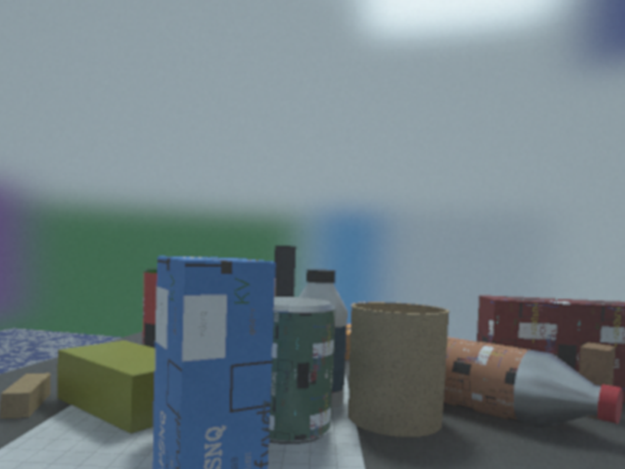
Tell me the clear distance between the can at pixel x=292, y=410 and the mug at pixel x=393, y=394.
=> 2.4 cm
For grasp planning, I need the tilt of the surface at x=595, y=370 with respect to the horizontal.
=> 90 deg
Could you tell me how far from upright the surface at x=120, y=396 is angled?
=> 0 deg
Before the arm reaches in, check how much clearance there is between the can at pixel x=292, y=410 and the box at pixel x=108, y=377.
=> 4.9 cm
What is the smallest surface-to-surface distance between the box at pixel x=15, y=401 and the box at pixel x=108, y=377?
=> 1.0 cm
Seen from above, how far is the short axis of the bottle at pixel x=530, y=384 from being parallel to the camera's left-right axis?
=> 48 deg
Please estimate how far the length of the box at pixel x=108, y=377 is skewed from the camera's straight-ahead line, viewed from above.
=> 53 deg
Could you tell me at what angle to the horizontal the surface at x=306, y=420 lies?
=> 90 deg
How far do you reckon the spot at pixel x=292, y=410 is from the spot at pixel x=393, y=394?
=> 8.9 cm
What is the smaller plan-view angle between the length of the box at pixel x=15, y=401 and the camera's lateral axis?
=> 75 deg
